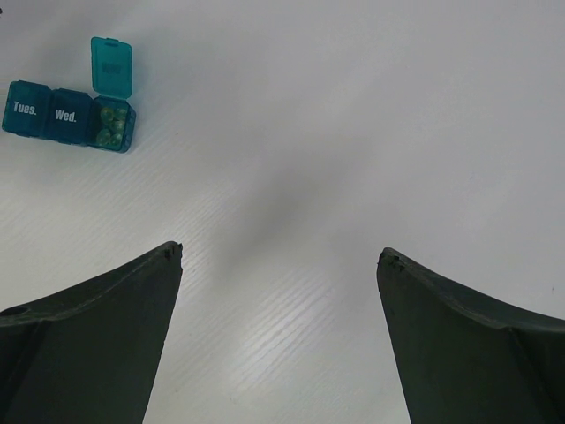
What's the distance from my viewpoint to the point at <15, 266>, in meters? No need to be exact.
Answer: It's 0.27 meters away.
distance from camera to the point at <127, 103>, in meters? No need to be exact.
Answer: Somewhere near 0.26 meters.
How far is the point at <127, 103> to the point at <455, 366>, in meters? No need to be exact.
Answer: I'd say 0.27 meters.
Let me know the depth of the point at <506, 44>. Report lengths in meters. No need to be exact.
Answer: Around 0.32 meters.
From the point at <15, 266>, how far is the point at <417, 124>, in meters? No need to be exact.
Answer: Best guess: 0.35 meters.
Can you tell if the point at <240, 307> is closer to the camera than the point at <455, 366>?
Answer: no
Depth estimate for the point at <551, 109>, please. Report lengths in meters. No need to be exact.
Answer: I'd say 0.32 meters.
